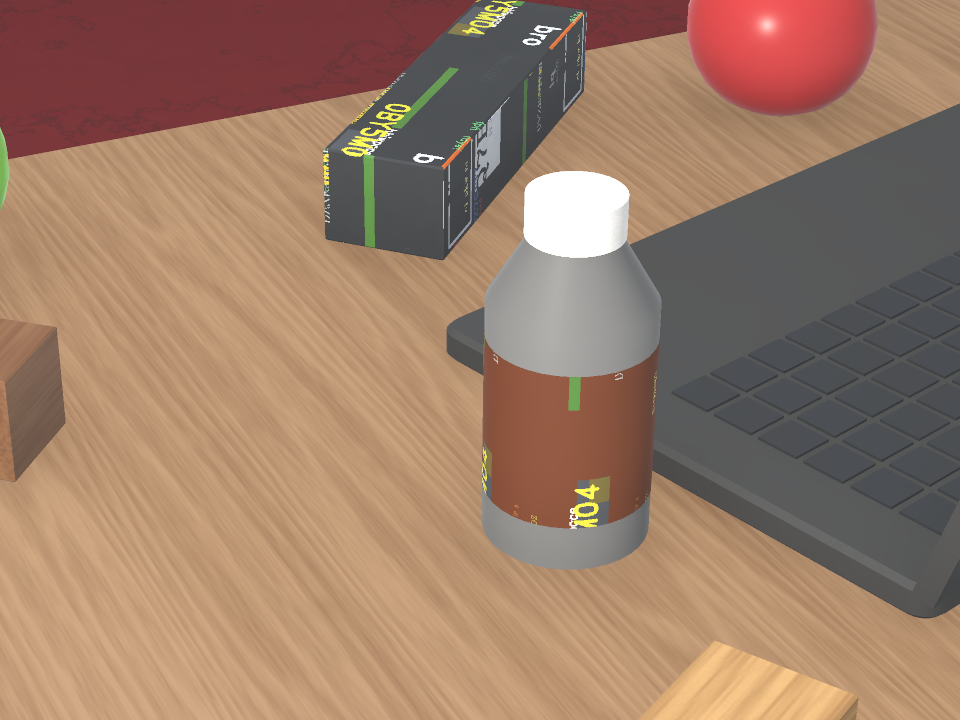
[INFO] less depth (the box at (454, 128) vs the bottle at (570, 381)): the bottle
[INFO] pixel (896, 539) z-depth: 0.675 meters
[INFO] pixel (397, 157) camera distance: 0.842 meters
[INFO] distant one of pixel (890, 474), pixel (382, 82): pixel (382, 82)
